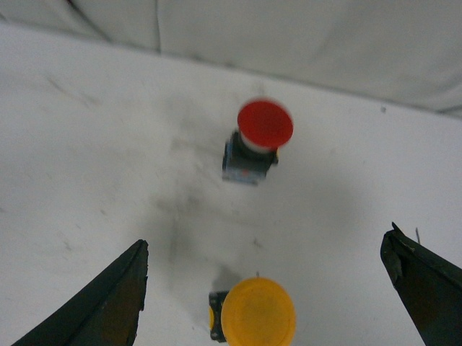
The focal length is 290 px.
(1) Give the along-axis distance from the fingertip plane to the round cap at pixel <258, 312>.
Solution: 0.012 m
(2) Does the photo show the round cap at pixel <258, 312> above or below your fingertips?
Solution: below
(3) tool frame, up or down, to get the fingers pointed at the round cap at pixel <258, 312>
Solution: down
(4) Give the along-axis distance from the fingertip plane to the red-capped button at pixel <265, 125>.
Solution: 0.101 m
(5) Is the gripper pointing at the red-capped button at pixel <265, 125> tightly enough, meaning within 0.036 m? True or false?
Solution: true
